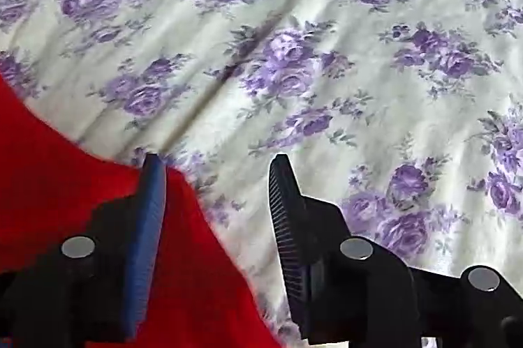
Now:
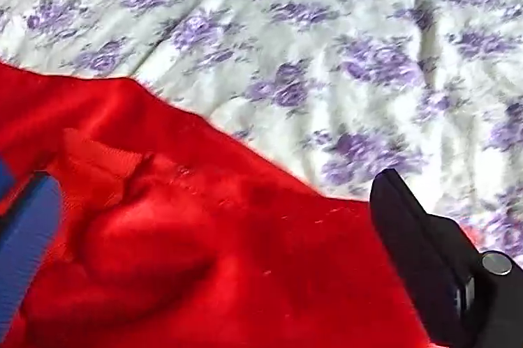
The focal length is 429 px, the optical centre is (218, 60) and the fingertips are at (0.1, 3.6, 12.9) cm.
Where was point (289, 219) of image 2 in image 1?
out of view
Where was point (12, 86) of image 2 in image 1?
[14, 137]
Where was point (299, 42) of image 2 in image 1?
[431, 119]
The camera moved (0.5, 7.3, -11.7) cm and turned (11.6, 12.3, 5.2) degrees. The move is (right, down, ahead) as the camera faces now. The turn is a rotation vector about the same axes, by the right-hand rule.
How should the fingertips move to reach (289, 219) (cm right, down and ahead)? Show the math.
In image 1: out of view, so can't triangulate
Depth by eye ≈ 16.1 cm
Right of the camera ≈ 2.8 cm
Down from the camera ≈ 6.3 cm
Offset = (right, down, depth) - fingertips = (2.8, 6.3, 16.1) - (0.1, 3.6, 12.9) = (2.7, 2.7, 3.2) cm
Between the fingers? no
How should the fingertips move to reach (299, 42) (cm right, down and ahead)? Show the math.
In image 1: (431, 119)
Lens distortion: significant, but it mostly cancels in the depth
Corrected for the turn = (431, 119) rotated by (-11.6, -12.3, -5.2) degrees = (340, 188)
Shift in y = 188 - 42 = 146 px
Pixels from centre = 188 - 60 = 128 px
Depth = (focal length * move down - pixels from centre * move ahead) / shift = (429 * 7.3 - 128 * (-11.7)) / 146 = (3131.7 - (-1497.6)) / 146 = 4629.3 / 146 = 31.7 cm
Right of the camera = (x - centre x) * depth / focal length = (299 - 218) * 31.7 / 429 = 6.0 cm
Down from the camera = (y - centre y) * depth / focal length = (42 - 60) * 31.7 / 429 = -1.3 cm
Offset = (right, down, depth) - fingertips = (6.0, -1.3, 31.7) - (0.1, 3.6, 12.9) = (5.9, -4.9, 18.8) cm
Between the fingers? no
